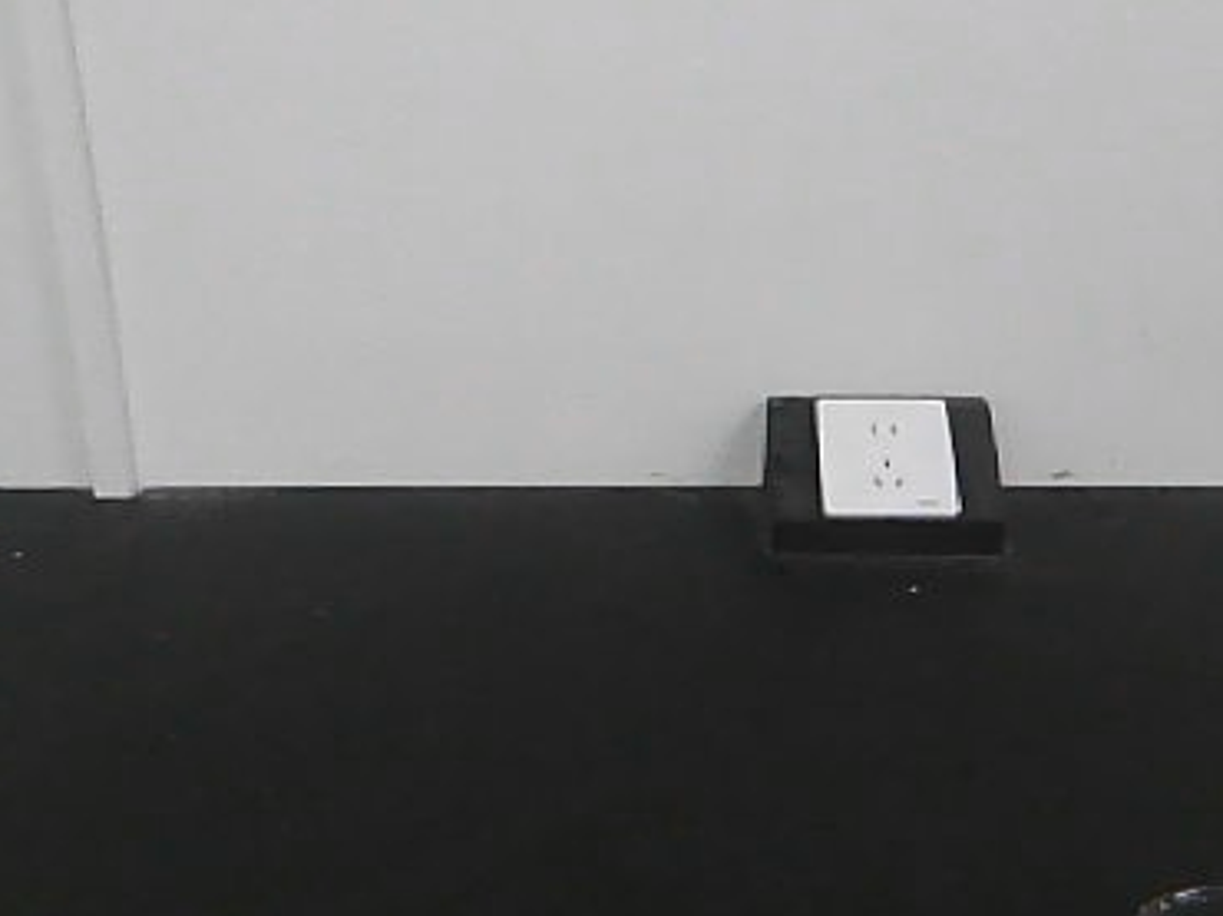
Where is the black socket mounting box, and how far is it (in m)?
(851, 474), 1.027 m
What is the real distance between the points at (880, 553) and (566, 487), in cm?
22.5
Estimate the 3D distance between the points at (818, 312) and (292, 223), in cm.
34.0
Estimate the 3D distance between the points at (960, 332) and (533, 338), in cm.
27.7
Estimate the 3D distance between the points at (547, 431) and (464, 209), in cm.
16.3
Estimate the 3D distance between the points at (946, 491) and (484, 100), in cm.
37.5
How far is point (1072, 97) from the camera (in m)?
0.996
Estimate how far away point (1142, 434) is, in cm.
108.9
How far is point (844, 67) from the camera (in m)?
0.986
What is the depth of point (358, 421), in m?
1.084
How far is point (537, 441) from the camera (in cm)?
109.3
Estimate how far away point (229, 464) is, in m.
1.095
